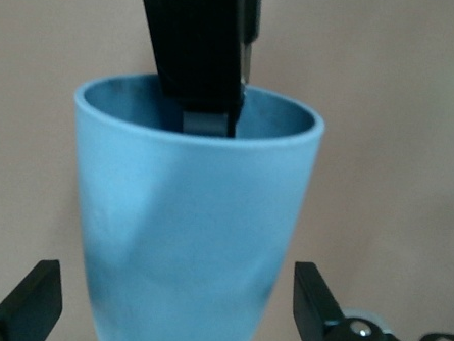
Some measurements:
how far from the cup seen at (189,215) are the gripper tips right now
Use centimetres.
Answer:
3.0
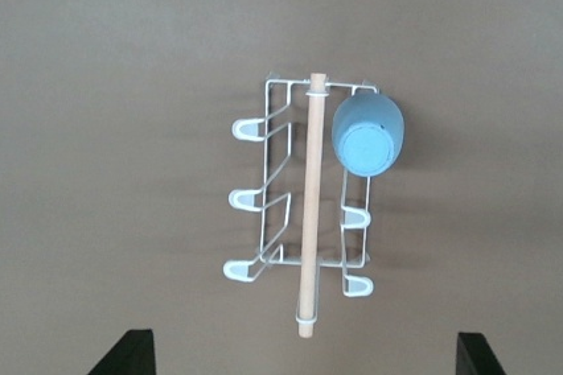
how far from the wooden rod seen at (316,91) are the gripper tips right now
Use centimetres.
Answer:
31.2
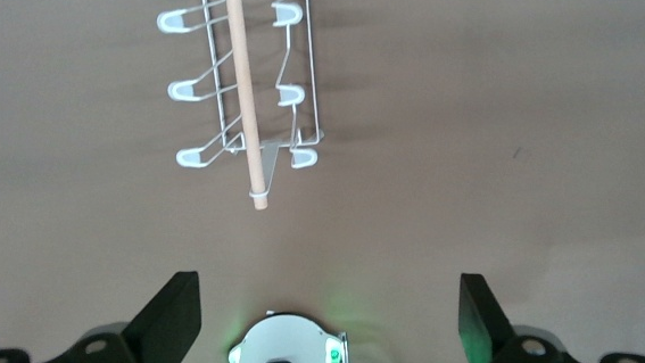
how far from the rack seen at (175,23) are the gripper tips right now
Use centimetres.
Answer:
34.5
